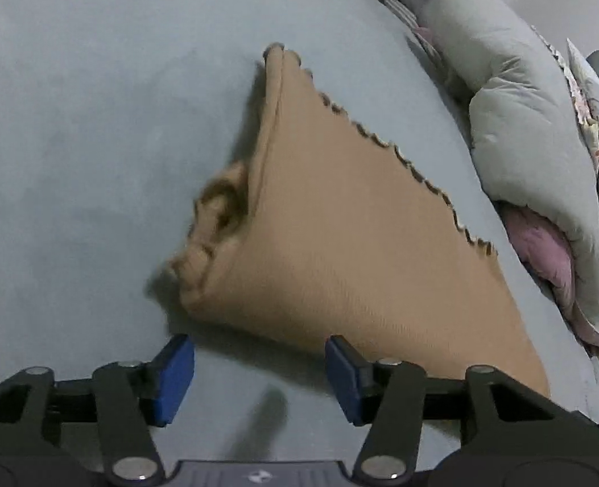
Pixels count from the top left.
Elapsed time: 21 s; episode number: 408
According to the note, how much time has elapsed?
21 seconds
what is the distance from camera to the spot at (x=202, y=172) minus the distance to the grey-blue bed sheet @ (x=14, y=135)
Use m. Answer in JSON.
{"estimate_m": 0.072}
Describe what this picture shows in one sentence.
An open black gripper with blue-padded fingers is above a folded brown cloth with a wavy edge, lying on a grey-blue sheet with bunched-up bedding at the upper right.
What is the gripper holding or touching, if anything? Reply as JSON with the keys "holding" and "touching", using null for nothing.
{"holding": null, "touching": null}
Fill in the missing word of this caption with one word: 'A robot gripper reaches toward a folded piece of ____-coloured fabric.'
Tan
